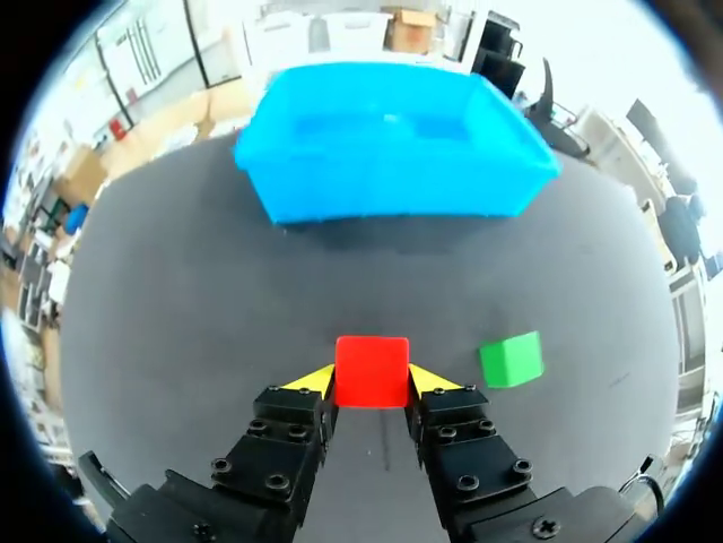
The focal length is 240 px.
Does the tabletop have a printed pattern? No, the tabletop is plain grey with a few faint dark marks.
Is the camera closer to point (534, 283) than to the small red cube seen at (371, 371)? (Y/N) N.
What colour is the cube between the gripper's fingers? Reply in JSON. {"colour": "red"}
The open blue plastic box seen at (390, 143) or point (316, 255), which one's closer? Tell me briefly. Closer: the open blue plastic box seen at (390, 143)
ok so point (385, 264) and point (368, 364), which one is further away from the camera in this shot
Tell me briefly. Point (385, 264), by depth.
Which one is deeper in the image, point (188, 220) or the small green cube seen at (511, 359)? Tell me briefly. That would be point (188, 220).
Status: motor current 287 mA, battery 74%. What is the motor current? The motor current is 287 mA.
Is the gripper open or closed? The gripper is closed on a cube, with its fingertips held apart by it.
